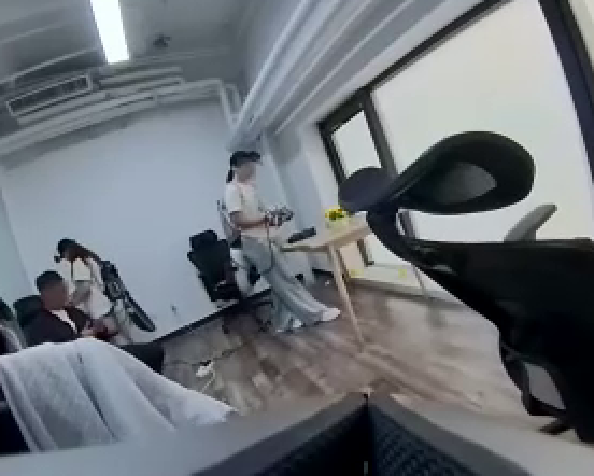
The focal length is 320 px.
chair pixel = <575, 287>
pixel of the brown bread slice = no brown bread slice in this image
